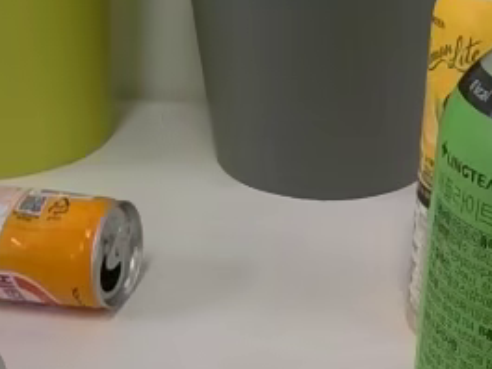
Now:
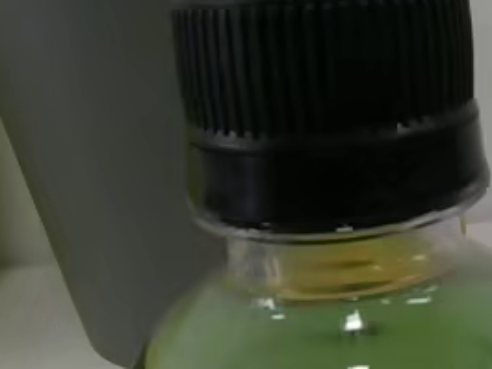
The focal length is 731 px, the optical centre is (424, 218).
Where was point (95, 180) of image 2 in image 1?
[263, 26]
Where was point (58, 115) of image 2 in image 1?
out of view
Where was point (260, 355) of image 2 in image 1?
out of view
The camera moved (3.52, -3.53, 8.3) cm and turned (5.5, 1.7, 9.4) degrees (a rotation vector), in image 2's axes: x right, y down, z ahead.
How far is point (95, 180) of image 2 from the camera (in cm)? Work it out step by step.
In image 1: (263, 26)
Lens distortion: small
Corrected for the turn = (263, 26) rotated by (-5.5, -1.7, -9.4) degrees = (220, 128)
Parallax in x = 220 - 95 = 125 px
Pixels from centre = 220 - 424 = -204 px
Depth = (focal length × move right - pixels from centre × move ahead) / parallax = (731 × 3.52 - (-204) × 8.3) / 125 = (2573.12 - (-1693.2)) / 125 = 4266.32 / 125 = 34.1 cm
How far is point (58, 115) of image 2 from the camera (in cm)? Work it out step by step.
In image 1: out of view, so can't triangulate
Estimated depth ≈ 32.3 cm
